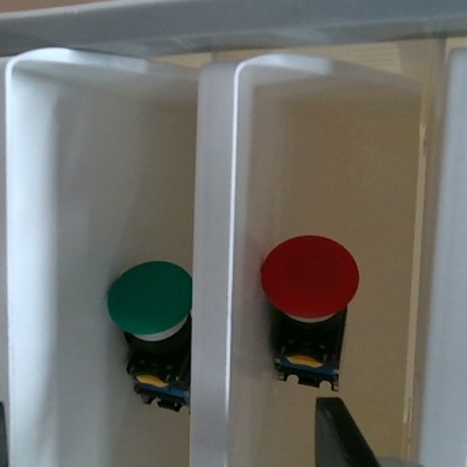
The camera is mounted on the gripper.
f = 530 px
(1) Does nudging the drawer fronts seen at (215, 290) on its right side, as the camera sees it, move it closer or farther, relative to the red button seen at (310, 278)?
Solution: farther
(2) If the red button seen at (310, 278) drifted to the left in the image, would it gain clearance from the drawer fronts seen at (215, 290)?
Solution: no
